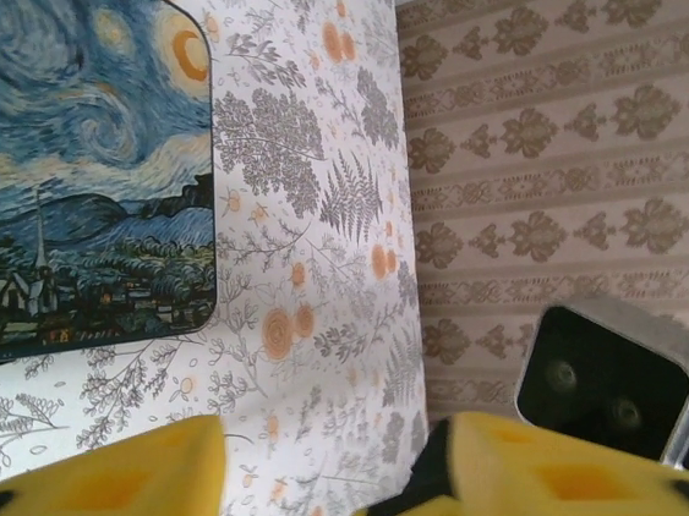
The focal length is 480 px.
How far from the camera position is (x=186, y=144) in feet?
0.604

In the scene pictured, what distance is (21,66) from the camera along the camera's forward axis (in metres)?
0.129

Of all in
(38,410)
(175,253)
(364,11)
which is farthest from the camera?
(364,11)

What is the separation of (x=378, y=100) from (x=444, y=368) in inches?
15.23

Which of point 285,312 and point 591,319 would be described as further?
point 285,312

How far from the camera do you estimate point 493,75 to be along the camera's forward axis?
0.673 metres

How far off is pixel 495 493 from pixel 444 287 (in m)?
0.641

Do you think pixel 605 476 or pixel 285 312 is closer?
pixel 605 476

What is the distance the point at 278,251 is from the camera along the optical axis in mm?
370

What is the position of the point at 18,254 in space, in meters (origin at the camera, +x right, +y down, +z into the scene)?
(-0.088, -0.001, 0.125)

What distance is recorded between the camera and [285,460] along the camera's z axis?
357 millimetres

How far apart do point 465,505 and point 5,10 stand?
0.541 ft

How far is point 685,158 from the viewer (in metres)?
0.577

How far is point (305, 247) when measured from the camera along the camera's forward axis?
407mm

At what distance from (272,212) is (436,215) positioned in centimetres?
39.3

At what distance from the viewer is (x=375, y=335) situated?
0.525m

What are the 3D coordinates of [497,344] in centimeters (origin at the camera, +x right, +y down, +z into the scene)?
(21.3, 12.0, 67.0)

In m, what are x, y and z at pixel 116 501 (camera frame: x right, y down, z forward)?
(-0.035, 0.037, 0.071)

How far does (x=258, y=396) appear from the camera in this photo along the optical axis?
1.095 ft

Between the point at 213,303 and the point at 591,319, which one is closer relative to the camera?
the point at 591,319

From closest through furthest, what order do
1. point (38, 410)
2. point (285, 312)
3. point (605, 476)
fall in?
point (605, 476), point (38, 410), point (285, 312)

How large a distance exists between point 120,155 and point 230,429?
0.681ft

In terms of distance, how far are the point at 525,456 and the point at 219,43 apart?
0.328 metres
